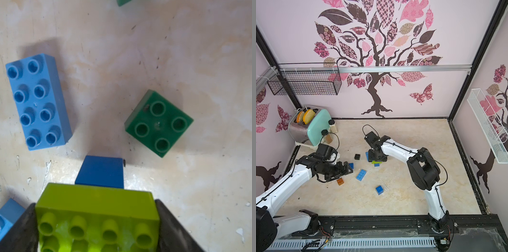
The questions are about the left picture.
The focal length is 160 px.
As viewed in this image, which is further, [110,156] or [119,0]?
[110,156]

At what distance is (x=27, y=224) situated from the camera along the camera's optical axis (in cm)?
7.1

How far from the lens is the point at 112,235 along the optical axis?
83mm

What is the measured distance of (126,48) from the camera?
121 millimetres

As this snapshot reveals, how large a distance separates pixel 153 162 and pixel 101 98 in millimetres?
66

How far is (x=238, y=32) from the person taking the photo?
12.4 centimetres

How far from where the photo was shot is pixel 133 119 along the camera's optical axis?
0.371 feet

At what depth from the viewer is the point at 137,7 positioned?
0.116m

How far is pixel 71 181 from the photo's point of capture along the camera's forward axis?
144 millimetres

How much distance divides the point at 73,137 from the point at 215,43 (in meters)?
0.123

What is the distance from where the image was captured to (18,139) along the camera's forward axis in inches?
5.23

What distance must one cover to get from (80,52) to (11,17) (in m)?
0.062

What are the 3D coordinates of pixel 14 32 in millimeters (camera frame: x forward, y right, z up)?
(113, -90, 71)

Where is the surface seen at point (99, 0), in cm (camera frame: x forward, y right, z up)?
(11.3, -2.0, 8.5)

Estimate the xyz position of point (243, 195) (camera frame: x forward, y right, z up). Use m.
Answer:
(0.151, 0.089, -0.050)

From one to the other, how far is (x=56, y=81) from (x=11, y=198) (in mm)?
122

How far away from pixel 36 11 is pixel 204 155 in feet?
0.551

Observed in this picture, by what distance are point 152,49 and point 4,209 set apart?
0.181 m

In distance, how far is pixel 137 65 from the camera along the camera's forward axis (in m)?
0.124

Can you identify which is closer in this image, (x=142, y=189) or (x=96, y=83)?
(x=96, y=83)

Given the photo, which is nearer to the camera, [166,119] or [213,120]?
[166,119]
